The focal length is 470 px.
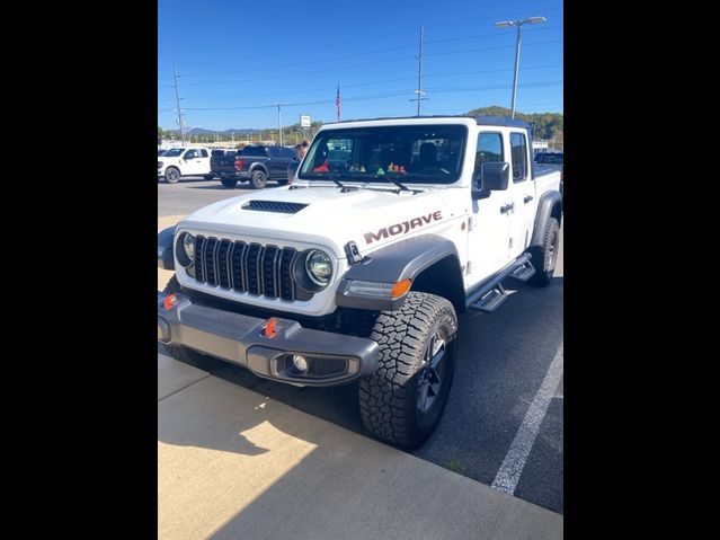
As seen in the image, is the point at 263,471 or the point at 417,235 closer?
the point at 263,471

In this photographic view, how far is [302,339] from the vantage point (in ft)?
7.77

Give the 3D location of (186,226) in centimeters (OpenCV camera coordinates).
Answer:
(-112, -28, 304)

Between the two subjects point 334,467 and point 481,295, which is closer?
point 334,467

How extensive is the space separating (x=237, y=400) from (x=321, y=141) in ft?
7.66

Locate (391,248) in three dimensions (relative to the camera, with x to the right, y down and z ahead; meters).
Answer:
(0.19, -0.13, 2.76)

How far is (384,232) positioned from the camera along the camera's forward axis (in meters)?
2.79

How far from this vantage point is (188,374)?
11.9 feet

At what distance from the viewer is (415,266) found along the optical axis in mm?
2537

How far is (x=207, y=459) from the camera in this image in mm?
2672

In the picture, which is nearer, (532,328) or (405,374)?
(405,374)

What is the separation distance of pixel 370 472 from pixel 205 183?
77.6ft

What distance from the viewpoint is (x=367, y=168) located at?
3.86 meters

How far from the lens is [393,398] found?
98.9 inches

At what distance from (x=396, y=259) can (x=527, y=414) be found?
147cm

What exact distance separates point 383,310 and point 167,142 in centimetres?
5478

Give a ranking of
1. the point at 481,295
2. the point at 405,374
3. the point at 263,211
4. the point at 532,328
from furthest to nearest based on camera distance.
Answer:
the point at 532,328, the point at 481,295, the point at 263,211, the point at 405,374

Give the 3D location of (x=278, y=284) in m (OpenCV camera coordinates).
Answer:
(-0.45, 0.08, 2.63)

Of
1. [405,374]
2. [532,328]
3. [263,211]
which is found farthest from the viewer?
[532,328]

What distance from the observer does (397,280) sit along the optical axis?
238 cm

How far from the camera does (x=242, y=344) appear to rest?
7.91 feet

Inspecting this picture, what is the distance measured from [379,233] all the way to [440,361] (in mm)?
891

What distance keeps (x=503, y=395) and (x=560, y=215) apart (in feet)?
11.7
